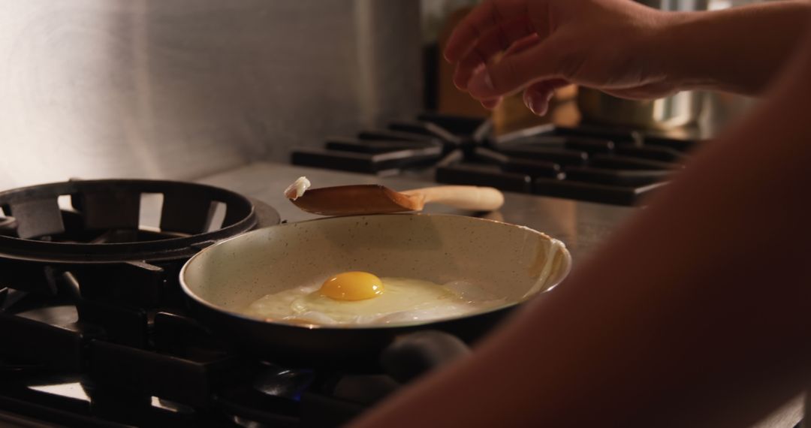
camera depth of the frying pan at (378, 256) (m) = 0.86
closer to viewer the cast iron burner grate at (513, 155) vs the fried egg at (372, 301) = fried egg
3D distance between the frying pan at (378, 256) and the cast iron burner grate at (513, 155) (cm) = 40
